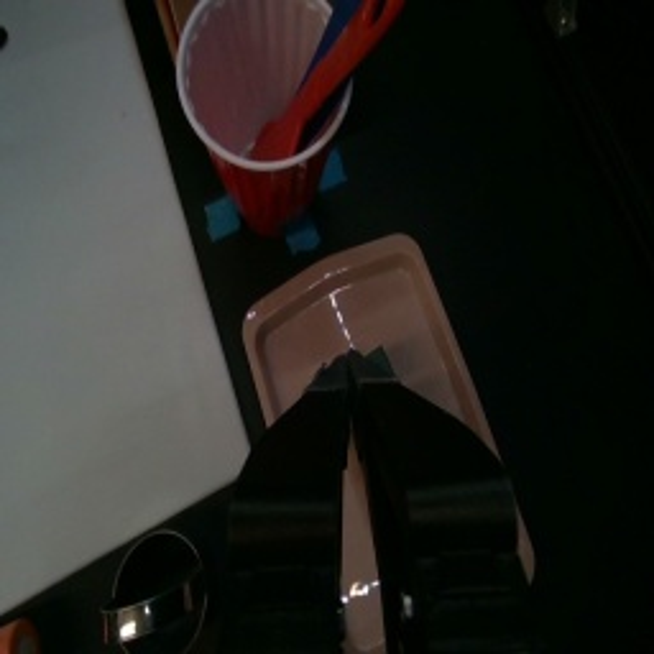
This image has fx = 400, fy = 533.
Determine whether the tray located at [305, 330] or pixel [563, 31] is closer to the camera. tray located at [305, 330]
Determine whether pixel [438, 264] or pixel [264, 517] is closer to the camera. pixel [264, 517]
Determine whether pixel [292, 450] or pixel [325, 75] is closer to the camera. pixel [292, 450]
